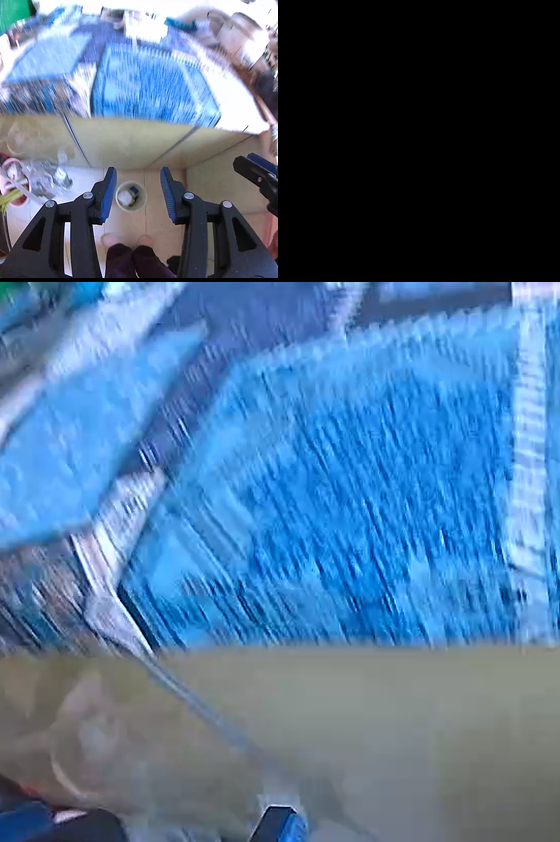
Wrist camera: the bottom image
<question>Camera distance of the spot at pixel [275, 562]?
1) 25.0 cm 2) 53.9 cm</question>
<answer>1</answer>
<question>From the spot at pixel [197, 361], how far is the spot at pixel [275, 562]?
1) 12.6 cm 2) 20.9 cm</question>
<answer>2</answer>
<question>Give me the depth of the spot at pixel [109, 616].
1) 30.7 cm 2) 19.6 cm</question>
<answer>1</answer>
<question>depth of the spot at pixel [189, 523]
1) 47.0 cm 2) 29.2 cm</question>
<answer>2</answer>
<question>Which lies at the greater depth: the spot at pixel [239, 416] or the spot at pixel [380, 413]?
1) the spot at pixel [380, 413] 2) the spot at pixel [239, 416]</question>
<answer>2</answer>
<question>whats closer to the camera the spot at pixel [448, 558] or the spot at pixel [197, 361]
1) the spot at pixel [197, 361] 2) the spot at pixel [448, 558]</question>
<answer>2</answer>
